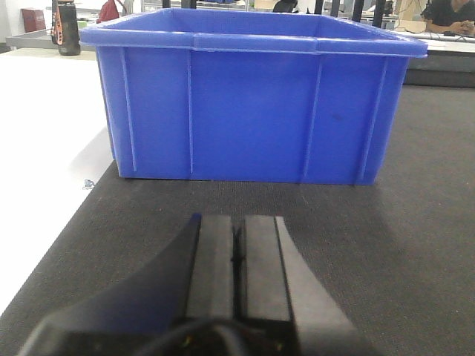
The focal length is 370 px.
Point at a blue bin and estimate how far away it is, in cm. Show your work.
Location: (252, 104)
Edge pixels: (101, 91), (398, 100)
Apparent size = √((398 - 101)² + (100 - 91)²) = 297 px
Real size ≈ 32.4 cm
Distance = focal length · real size / apparent size = 370 · 32.4 / 297 = 40.4 cm
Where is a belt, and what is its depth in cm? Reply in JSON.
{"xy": [415, 245], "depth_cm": 34.8}
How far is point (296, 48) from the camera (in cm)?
36.6
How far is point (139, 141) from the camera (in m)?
0.416
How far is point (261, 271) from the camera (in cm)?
8.7
